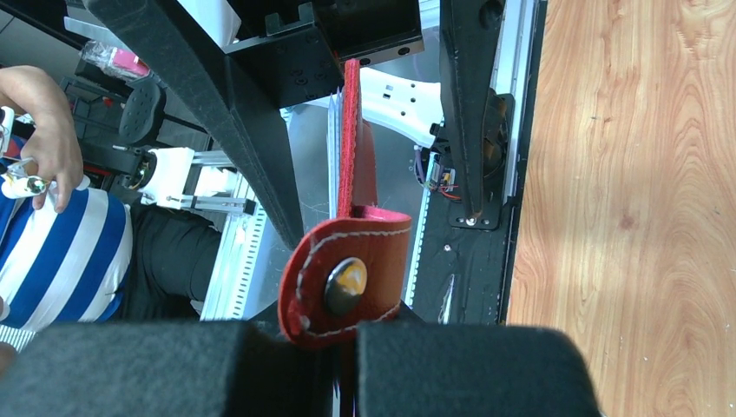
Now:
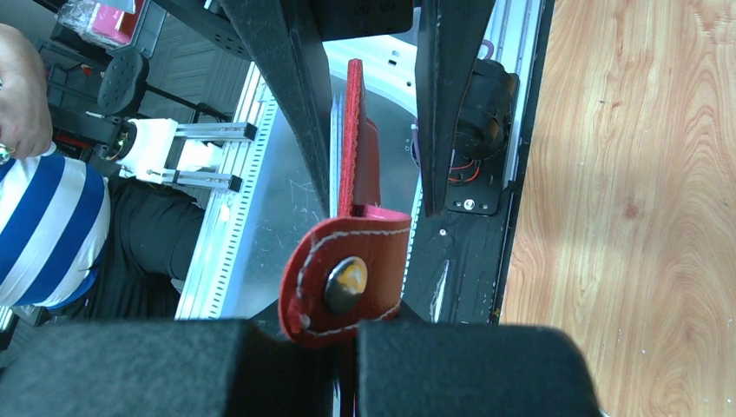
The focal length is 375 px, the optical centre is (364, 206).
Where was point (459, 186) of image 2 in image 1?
[461, 203]
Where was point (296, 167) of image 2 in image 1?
[306, 189]
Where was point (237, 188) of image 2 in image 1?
[251, 211]
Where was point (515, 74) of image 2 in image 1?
[510, 94]
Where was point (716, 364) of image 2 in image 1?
[717, 369]
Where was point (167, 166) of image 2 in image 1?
[185, 192]
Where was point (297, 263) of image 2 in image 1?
on the gripper
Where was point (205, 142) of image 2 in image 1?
[220, 169]
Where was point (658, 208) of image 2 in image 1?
[652, 218]
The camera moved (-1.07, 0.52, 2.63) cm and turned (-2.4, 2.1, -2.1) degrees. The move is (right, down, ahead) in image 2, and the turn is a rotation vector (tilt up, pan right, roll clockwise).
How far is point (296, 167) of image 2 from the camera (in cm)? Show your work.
Same point in image 1: (306, 189)
Lens distortion: small
With the camera's turn undone = (306, 189) rotated by (2.4, -2.1, 2.1) degrees = (293, 171)
Parallax in y = 171 - 167 = 4 px, too small to triangulate
Estimated depth ~ 67.4 cm
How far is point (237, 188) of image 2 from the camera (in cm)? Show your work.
Same point in image 1: (251, 211)
Lens distortion: small
With the camera's turn undone = (251, 211) rotated by (2.4, -2.1, 2.1) degrees = (236, 191)
Parallax in y = 191 - 188 = 3 px, too small to triangulate
Estimated depth ~ 73.2 cm
